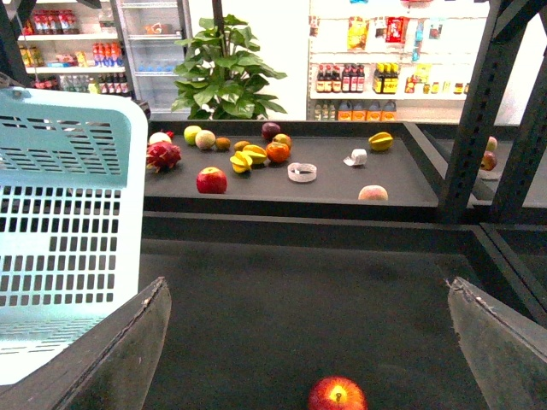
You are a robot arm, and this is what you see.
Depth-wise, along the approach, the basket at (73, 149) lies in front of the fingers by 33.9 centimeters.
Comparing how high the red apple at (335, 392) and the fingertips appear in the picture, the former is lower.
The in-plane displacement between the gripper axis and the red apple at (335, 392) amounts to 7.2 centimeters to the right and 36.5 centimeters down.
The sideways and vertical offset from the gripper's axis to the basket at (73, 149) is 26.8 centimeters to the left and 8.1 centimeters down.
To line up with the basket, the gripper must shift left.
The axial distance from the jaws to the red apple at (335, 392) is 19.0 centimeters.
